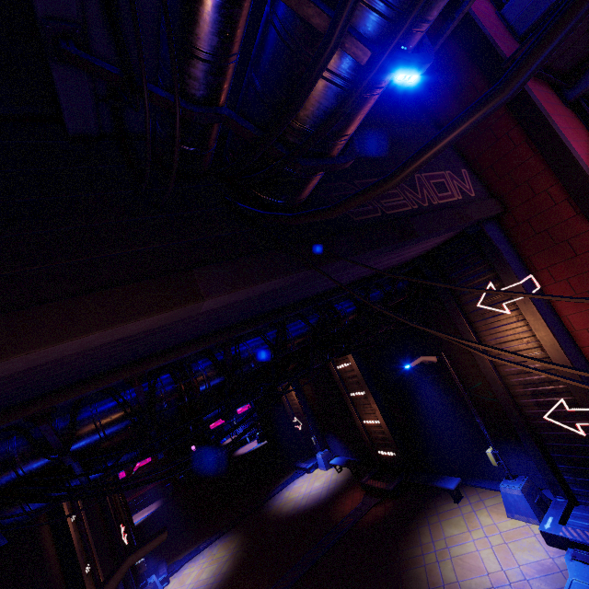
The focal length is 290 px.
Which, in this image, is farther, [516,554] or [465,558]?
[465,558]

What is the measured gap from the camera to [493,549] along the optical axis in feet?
30.3

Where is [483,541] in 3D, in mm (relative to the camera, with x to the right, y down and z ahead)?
(6201, 8102, 9656)

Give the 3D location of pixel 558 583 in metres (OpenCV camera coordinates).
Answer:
(6.78, 7.42, 7.57)

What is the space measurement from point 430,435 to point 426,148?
15.2 m

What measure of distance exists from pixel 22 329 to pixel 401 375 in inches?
564

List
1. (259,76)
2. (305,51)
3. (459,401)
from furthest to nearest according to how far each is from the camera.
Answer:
(459,401) → (259,76) → (305,51)

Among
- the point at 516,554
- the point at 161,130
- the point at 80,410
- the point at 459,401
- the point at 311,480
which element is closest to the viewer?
the point at 161,130

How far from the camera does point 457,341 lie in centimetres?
242

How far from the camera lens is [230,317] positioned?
5973 mm

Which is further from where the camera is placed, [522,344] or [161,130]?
[522,344]

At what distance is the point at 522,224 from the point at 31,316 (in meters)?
11.5

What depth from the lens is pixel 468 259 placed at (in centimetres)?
977

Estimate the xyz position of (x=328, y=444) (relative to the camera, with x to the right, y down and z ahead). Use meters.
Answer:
(2.53, 11.28, 22.22)

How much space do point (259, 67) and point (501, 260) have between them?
860cm

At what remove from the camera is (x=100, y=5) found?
10.5ft

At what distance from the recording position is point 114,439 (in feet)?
22.9

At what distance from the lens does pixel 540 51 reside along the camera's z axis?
1.48m

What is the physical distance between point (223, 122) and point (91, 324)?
299cm

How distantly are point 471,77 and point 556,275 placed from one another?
254 inches

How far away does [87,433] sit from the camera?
605 cm

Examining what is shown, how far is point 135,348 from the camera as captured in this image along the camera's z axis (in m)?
4.86

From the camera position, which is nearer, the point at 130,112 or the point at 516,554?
the point at 130,112
